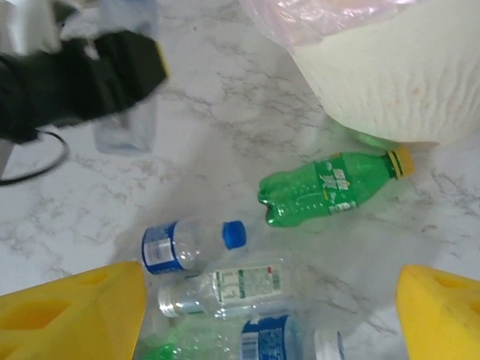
If the image were spun a whole turn in its own plane, would the blue-capped bottle at (186,242) lie to the right or left of the yellow cap at (404,162)?
Answer: left
If a person described the blue-capped bottle at (186,242) as being to the left of the yellow cap at (404,162) here, did they make an error?
Answer: no
